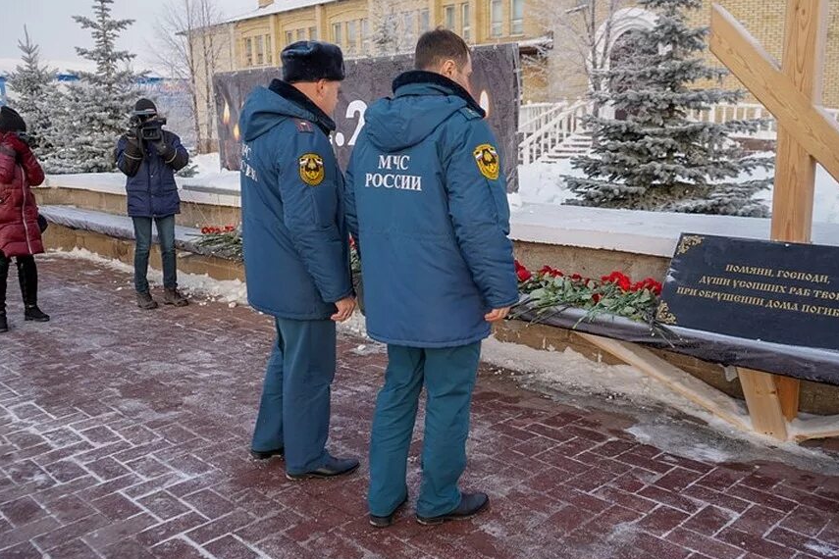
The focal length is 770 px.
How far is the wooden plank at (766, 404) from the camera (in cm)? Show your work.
Endpoints: (738, 368), (787, 440)
Real span ≈ 43.6 cm
Span in the image = √((787 − 738)² + (440 − 368)²) = 87 px
Distance from the camera = focal length × real span / span in the image = 770 × 43.6 / 87 = 385.9 cm
